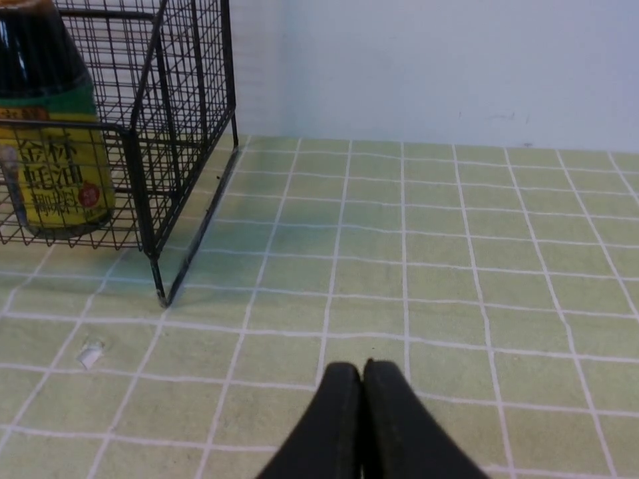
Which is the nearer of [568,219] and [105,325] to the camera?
[105,325]

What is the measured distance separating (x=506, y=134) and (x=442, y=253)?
20.4cm

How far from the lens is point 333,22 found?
0.536 meters

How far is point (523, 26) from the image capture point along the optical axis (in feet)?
1.722

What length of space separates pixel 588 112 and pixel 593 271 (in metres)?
0.209

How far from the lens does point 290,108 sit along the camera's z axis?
1.923 ft

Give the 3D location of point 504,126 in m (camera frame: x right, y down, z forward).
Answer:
(0.178, -0.109, 0.580)

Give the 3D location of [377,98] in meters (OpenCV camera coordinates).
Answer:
(0.055, -0.134, 0.574)

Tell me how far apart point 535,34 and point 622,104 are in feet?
0.365

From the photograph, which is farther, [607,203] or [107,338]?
[607,203]

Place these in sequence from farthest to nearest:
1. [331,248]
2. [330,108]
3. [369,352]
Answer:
[330,108], [331,248], [369,352]

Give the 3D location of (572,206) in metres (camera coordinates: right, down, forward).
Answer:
(0.212, -0.028, 0.501)

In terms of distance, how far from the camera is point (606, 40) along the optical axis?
526mm

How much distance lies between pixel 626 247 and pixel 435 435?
16.68 inches

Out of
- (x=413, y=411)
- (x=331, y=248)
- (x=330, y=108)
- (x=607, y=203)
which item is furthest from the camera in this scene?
(x=330, y=108)

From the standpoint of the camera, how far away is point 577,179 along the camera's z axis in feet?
1.769

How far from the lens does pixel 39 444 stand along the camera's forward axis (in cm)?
30.0

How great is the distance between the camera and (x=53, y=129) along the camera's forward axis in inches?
14.28

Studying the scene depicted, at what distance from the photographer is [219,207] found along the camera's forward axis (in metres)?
0.489

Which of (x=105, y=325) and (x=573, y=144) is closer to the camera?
(x=105, y=325)

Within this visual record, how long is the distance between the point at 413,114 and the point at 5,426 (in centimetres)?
42.5

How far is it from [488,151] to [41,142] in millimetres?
393

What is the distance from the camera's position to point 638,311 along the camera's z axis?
0.386 m
